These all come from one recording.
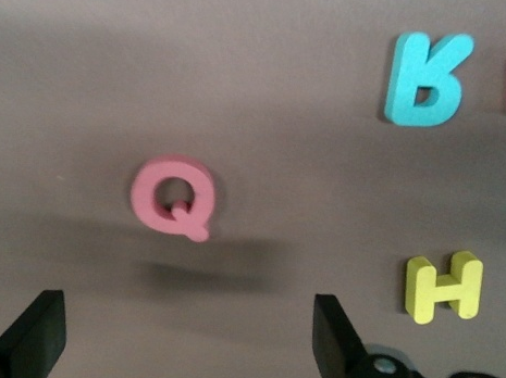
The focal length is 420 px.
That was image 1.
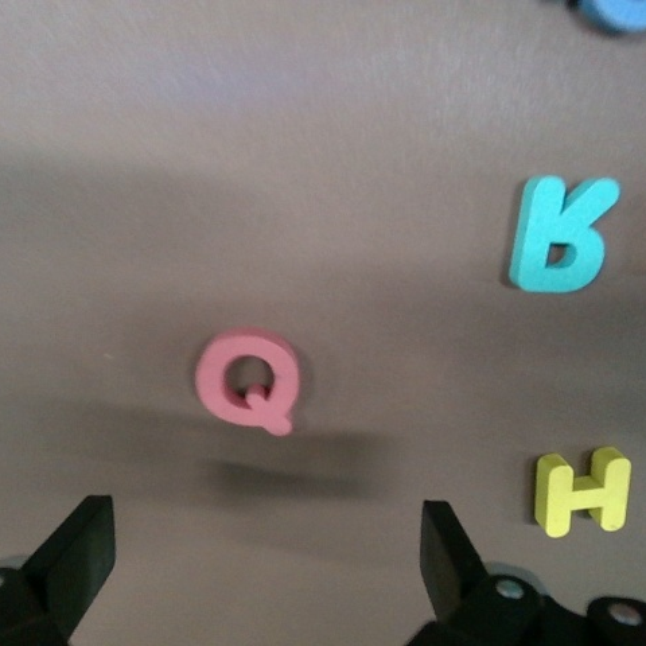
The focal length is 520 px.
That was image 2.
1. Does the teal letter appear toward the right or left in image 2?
right
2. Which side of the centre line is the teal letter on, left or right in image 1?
right
